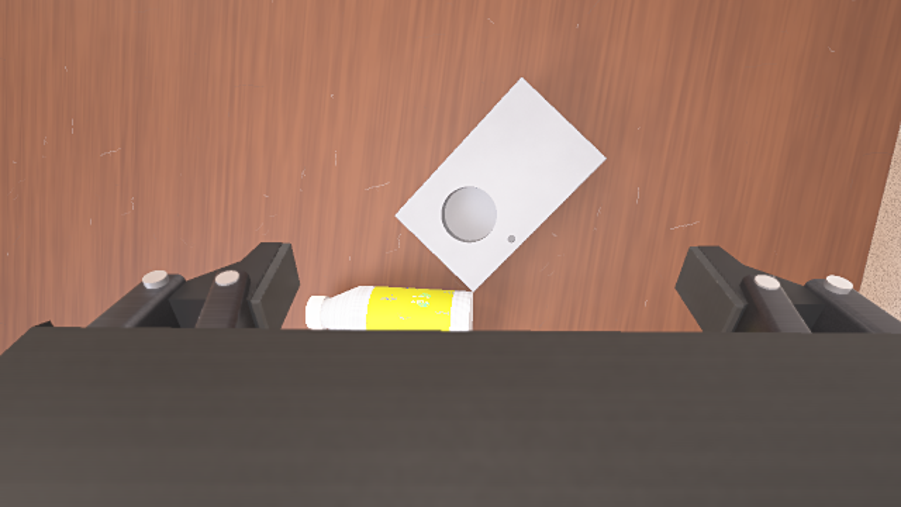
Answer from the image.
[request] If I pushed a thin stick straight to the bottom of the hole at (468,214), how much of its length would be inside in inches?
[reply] 0.8
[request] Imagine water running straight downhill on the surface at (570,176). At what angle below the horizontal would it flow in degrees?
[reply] 0
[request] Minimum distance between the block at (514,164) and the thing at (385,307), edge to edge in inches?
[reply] 0.2
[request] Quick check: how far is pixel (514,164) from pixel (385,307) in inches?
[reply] 6.3
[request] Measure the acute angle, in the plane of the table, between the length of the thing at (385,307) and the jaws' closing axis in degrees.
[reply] 1
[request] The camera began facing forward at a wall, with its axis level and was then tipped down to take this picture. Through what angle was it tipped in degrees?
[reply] 80
